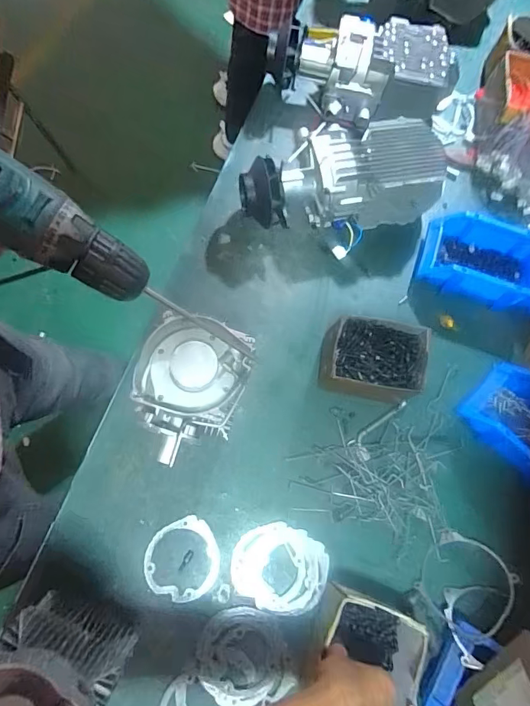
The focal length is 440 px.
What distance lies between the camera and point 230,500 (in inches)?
24.99

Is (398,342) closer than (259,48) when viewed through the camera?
Yes

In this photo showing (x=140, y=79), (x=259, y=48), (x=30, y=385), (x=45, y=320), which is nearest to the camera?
(x=30, y=385)

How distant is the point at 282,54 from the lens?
755mm

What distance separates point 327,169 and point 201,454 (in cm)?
47.5

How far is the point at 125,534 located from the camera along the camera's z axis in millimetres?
612

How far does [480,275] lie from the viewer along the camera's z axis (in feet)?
2.281

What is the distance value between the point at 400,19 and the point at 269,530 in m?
0.875

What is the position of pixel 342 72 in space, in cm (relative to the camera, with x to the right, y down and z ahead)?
(13.3, -48.4, 75.6)

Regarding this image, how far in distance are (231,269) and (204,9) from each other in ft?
5.634

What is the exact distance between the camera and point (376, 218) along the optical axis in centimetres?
74.5

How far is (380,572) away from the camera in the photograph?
615 millimetres

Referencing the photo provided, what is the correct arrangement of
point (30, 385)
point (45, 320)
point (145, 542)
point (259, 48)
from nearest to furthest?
point (145, 542)
point (30, 385)
point (259, 48)
point (45, 320)

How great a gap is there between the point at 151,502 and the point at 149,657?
0.191 meters

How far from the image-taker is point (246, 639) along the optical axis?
1.908 feet

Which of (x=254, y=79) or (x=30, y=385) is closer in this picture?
(x=30, y=385)

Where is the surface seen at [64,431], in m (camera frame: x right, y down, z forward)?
(-0.616, 0.241, 1.350)

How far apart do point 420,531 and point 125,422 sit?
459 mm

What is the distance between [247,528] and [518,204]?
0.749m

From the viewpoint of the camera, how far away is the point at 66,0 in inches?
76.93

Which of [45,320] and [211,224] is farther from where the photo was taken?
[45,320]

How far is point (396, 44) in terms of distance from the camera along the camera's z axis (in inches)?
29.49

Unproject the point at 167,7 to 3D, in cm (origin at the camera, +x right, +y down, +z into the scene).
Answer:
(-42.3, -150.5, 190.9)
